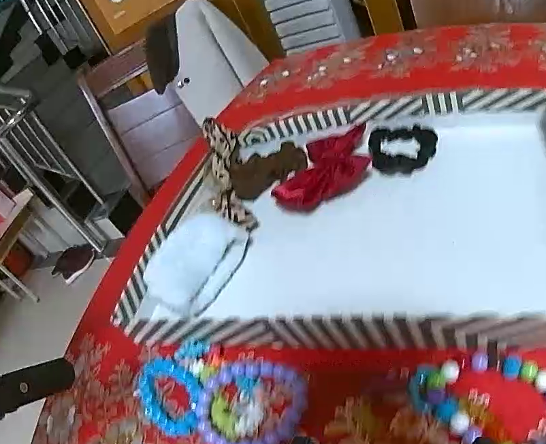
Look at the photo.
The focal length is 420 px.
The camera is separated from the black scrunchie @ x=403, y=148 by 35.0 cm.
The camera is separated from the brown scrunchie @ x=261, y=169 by 38.8 cm.
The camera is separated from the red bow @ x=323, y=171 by 33.6 cm.
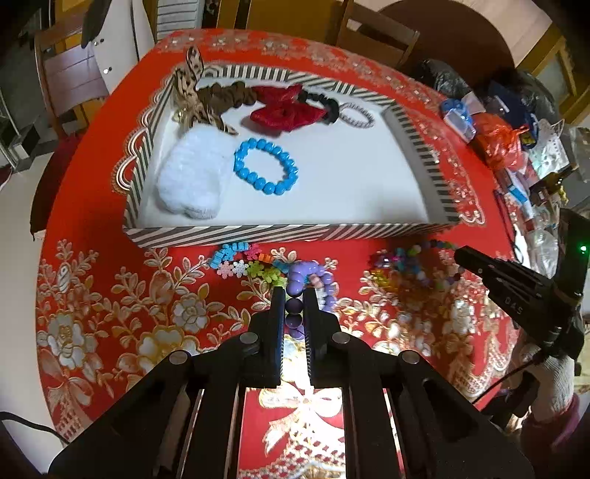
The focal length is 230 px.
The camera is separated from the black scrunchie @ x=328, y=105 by 26.9 cm.
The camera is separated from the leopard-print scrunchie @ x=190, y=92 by 19.2 cm.
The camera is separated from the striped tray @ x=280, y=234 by 16.3 cm.
